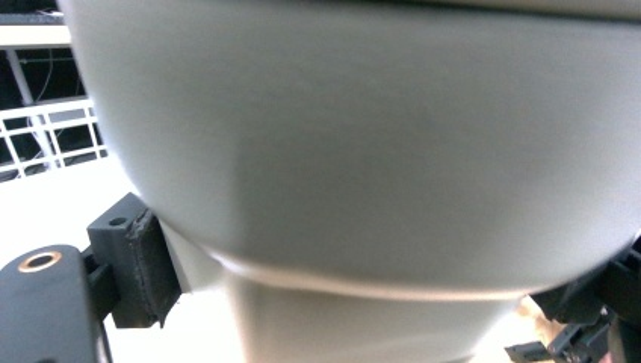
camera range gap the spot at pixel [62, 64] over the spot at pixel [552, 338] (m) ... 1.312
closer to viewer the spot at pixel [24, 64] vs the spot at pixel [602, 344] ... spot at pixel [602, 344]
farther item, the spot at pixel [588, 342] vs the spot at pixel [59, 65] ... spot at pixel [59, 65]
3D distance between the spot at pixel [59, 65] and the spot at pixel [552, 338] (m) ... 2.189
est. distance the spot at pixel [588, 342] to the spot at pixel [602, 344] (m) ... 0.018
